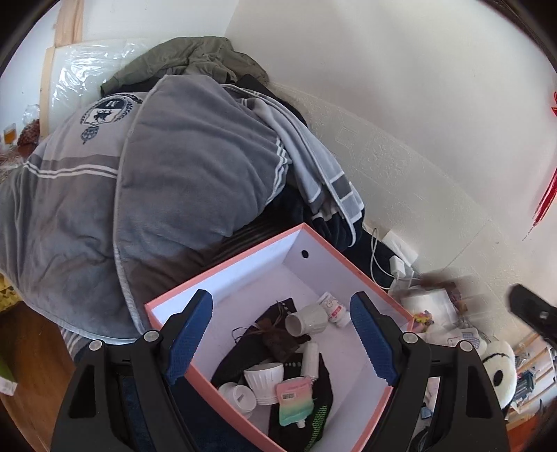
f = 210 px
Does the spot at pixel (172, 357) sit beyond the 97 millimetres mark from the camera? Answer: No
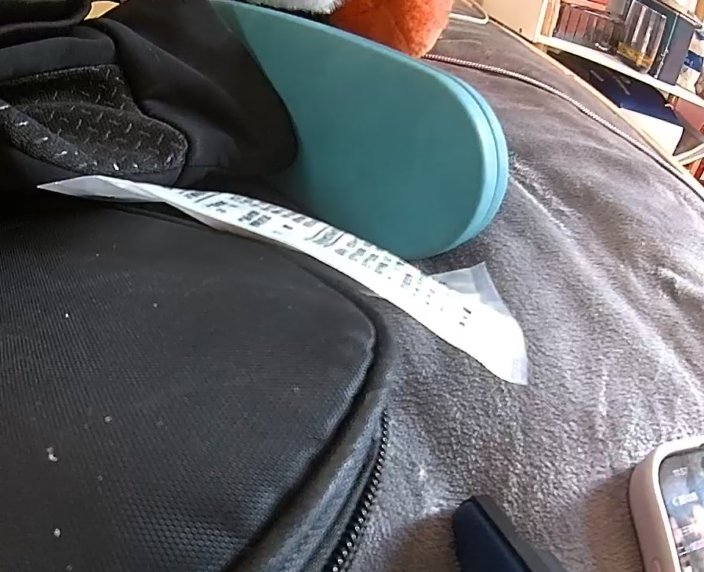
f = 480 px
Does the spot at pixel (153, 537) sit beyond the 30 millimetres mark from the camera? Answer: Yes
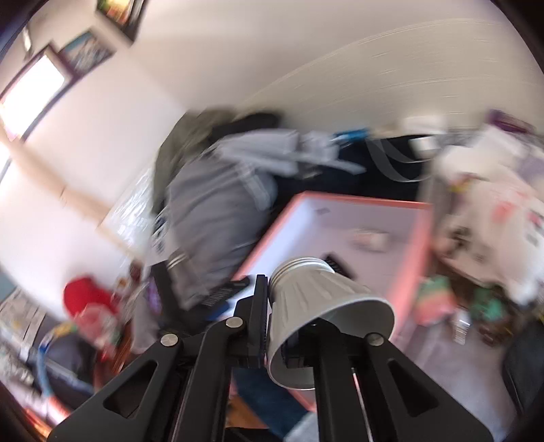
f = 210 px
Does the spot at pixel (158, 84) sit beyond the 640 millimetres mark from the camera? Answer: Yes
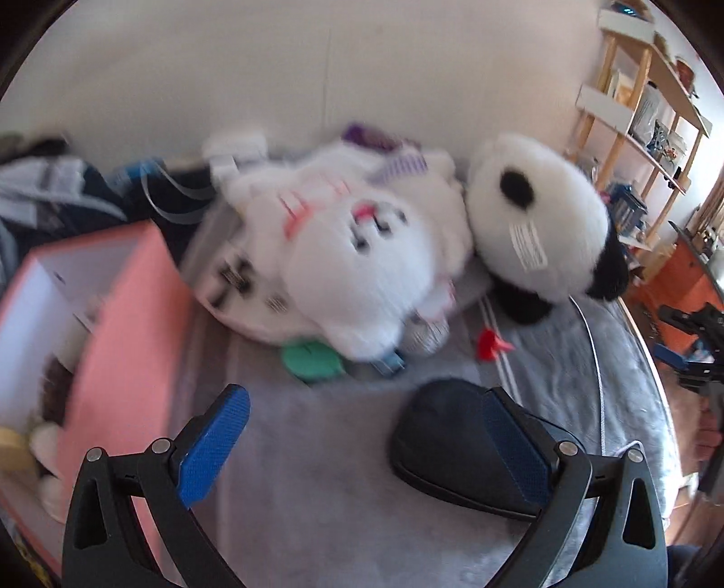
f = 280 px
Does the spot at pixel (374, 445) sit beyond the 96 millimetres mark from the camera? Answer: Yes
